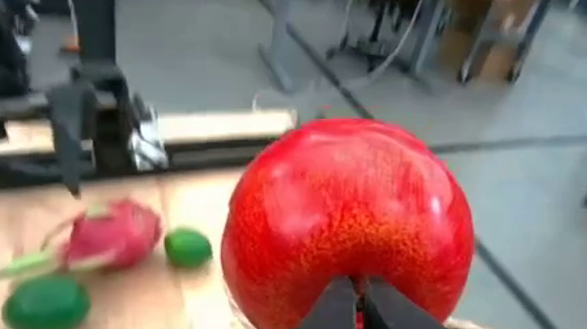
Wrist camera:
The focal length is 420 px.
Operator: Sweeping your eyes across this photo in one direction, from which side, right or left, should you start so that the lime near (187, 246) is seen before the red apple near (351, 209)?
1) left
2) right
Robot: 1
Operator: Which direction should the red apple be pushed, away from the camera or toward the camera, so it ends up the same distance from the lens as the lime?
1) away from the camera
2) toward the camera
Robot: 1
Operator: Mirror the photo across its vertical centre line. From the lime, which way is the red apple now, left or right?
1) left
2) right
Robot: 1
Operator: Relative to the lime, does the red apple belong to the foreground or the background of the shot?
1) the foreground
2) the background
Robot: 1
